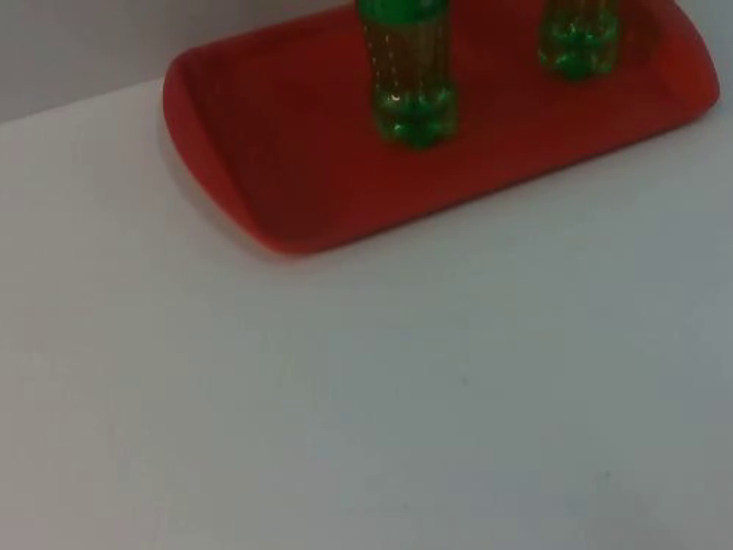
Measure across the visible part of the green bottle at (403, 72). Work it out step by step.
Actual size ≈ 5.1 cm
Edges: (372, 75), (448, 69)
Apparent size = sqrt((448 - 372)^2 + (75 - 69)^2) = 76 px
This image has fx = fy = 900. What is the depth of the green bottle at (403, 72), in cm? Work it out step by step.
Distance = focal length * actual size / apparent size = 900 * 5.1 / 76 = 60.4 cm
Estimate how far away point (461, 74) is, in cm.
69.0
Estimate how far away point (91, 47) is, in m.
0.66
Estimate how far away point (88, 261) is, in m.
0.58
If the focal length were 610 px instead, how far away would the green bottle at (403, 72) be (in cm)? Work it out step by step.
Distance = focal length * actual size / apparent size = 610 * 5.1 / 76 = 40.9 cm
